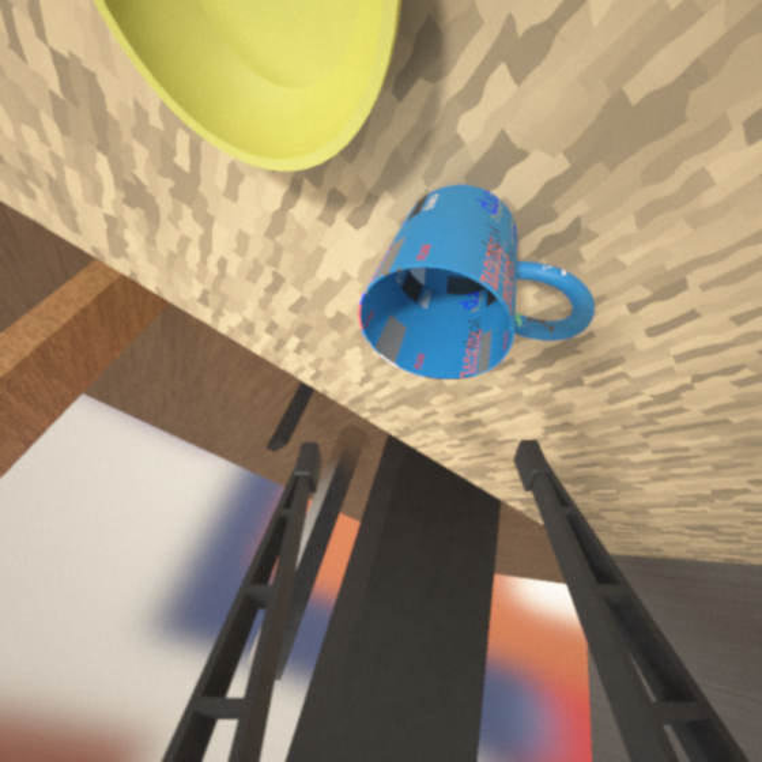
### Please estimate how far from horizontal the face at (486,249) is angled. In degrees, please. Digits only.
88

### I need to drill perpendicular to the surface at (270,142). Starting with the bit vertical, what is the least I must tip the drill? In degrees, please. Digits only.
72

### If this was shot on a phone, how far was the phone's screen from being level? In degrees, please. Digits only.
57

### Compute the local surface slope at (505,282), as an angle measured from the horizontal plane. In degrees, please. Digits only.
88

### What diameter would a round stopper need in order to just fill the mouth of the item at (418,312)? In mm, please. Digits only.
75

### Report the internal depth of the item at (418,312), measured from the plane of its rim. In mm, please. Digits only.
71

